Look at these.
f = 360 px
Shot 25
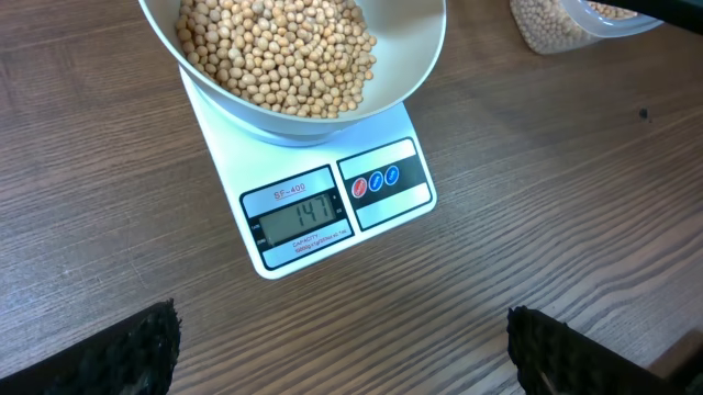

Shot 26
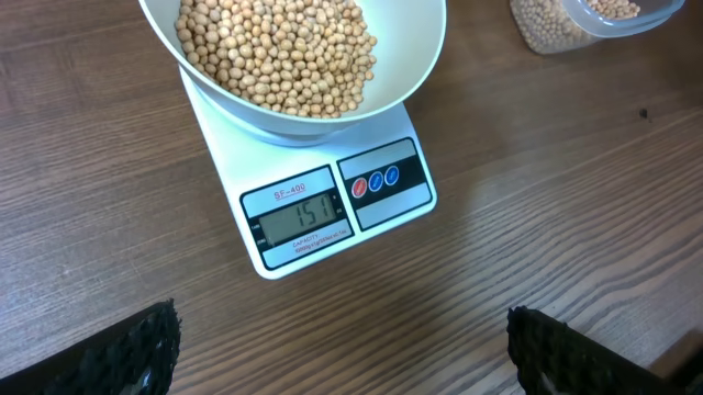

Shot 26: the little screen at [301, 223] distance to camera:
25.0 cm
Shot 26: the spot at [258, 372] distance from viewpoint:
24.0 cm
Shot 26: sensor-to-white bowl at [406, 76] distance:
21.8 cm
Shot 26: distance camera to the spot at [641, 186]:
39.0 cm
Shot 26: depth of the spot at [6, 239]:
21.1 cm
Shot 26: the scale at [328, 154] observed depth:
26.0 cm
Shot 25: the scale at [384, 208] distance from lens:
27.3 cm
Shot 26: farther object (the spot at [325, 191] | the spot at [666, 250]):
the spot at [666, 250]
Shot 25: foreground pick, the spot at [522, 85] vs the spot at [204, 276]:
the spot at [204, 276]
